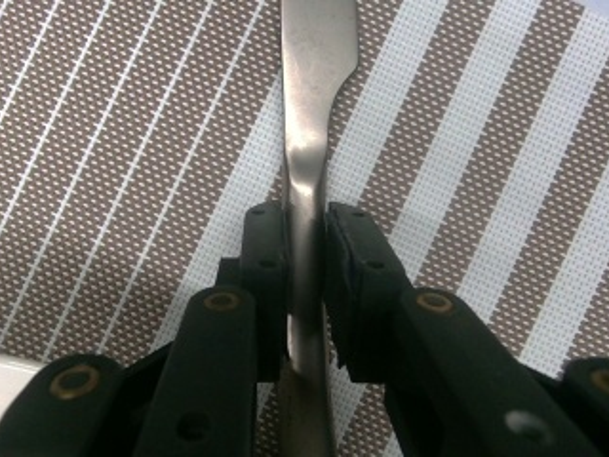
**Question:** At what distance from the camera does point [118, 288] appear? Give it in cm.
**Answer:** 10.6 centimetres

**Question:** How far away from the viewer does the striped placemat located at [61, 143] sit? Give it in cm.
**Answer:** 10.5 centimetres

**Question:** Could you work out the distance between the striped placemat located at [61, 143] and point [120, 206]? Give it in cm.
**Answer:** 2.3 centimetres

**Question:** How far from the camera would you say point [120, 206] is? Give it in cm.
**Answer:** 10.6 centimetres

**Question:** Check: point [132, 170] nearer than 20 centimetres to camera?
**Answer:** Yep

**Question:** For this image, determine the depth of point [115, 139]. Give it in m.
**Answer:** 0.106 metres

